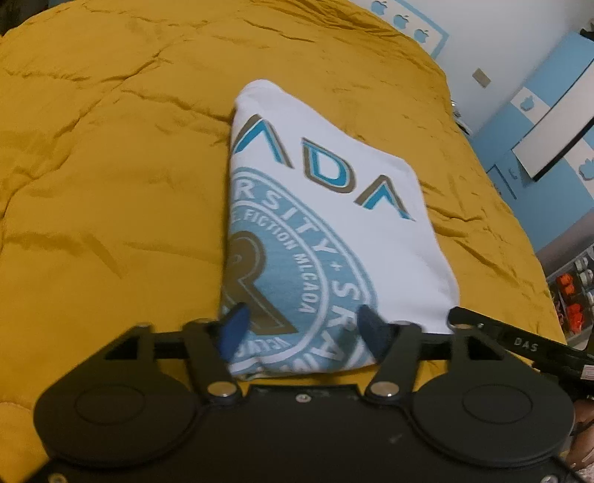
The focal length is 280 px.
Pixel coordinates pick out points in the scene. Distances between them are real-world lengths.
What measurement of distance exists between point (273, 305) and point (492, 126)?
7.919 feet

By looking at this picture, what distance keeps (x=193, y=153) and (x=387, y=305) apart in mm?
214

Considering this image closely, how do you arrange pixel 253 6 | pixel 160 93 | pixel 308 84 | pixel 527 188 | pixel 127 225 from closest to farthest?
pixel 127 225, pixel 160 93, pixel 308 84, pixel 253 6, pixel 527 188

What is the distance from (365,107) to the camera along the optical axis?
1.760 feet

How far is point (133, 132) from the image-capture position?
213mm

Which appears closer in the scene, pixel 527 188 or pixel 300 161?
pixel 300 161

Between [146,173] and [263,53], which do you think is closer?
[146,173]

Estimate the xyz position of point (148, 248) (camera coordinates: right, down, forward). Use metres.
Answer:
(-0.104, 0.004, 0.163)

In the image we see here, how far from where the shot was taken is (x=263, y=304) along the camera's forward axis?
157 millimetres

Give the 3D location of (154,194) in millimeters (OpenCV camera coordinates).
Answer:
(-117, -37, 189)

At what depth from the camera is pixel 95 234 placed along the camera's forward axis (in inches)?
5.64

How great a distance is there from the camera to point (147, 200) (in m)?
0.183

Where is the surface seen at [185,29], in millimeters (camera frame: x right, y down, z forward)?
(-250, -441, 406)

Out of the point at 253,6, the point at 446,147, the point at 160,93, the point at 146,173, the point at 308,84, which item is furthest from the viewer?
the point at 253,6

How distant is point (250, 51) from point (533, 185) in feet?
6.017

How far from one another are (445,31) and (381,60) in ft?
2.689

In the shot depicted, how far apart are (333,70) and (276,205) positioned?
60.2 centimetres

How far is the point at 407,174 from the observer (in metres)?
0.356

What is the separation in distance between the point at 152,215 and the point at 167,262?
4.1 cm

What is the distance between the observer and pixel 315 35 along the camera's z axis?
0.867m

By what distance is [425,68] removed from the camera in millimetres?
1247

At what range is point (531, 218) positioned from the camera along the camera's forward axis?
52.37 inches
